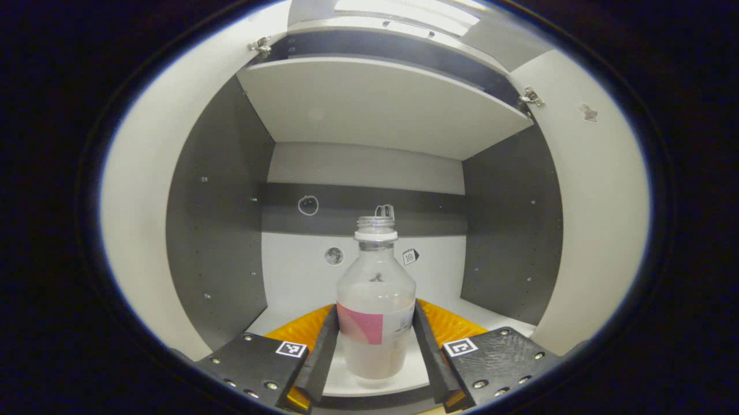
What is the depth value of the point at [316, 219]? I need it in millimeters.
approx. 388 millimeters
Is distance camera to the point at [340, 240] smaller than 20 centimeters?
no
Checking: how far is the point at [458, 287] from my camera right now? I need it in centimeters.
approx. 43.2 centimeters
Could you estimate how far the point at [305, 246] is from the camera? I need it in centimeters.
approx. 37.6 centimeters
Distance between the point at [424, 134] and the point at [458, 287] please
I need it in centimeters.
approx. 45.9 centimeters
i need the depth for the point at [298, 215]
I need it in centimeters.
approx. 38.2 centimeters
